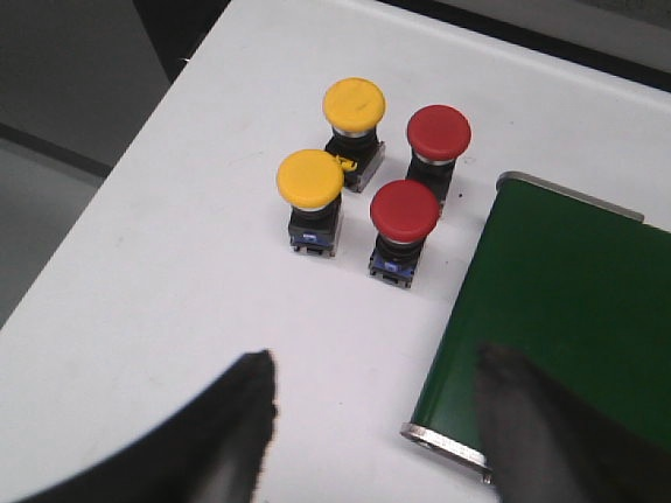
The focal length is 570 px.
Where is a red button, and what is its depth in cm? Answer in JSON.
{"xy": [439, 133], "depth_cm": 34.0}
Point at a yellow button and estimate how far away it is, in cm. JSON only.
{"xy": [354, 105], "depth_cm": 34.6}
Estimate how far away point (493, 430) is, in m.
0.11
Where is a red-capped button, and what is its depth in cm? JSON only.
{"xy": [405, 209], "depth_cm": 31.8}
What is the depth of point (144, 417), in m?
0.34
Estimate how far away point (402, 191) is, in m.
0.32
